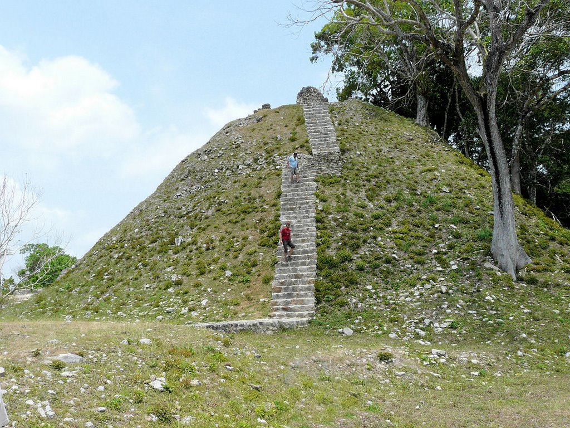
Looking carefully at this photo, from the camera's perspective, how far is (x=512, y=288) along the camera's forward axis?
15.1 m

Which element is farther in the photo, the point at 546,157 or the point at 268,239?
the point at 546,157

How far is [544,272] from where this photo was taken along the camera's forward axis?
16.1 metres

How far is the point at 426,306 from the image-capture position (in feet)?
48.6

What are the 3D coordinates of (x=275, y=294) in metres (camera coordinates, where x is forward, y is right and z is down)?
(16.89, -0.41, 3.63)

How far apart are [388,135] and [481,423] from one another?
1003 inches

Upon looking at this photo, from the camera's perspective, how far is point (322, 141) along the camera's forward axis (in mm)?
29016

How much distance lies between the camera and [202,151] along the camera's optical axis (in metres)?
33.4

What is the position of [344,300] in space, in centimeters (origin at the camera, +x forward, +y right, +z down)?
(1599, 253, 368)

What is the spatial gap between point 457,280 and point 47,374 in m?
14.8

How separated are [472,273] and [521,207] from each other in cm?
890

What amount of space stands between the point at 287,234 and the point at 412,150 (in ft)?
49.2

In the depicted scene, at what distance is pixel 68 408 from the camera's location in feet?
20.2

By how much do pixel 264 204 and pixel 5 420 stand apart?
1968cm

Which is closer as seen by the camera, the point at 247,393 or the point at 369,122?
the point at 247,393

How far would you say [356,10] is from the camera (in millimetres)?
21281

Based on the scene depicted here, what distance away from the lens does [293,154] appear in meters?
26.4

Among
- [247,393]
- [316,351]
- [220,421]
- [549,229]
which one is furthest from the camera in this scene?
[549,229]

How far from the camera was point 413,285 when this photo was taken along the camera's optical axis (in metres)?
16.2

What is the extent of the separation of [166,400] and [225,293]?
10477 millimetres

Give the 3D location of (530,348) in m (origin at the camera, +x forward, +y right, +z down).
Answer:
(11.79, 7.73, 4.22)

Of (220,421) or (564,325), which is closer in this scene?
(220,421)

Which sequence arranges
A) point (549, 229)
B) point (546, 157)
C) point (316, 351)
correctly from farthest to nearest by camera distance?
point (546, 157), point (549, 229), point (316, 351)
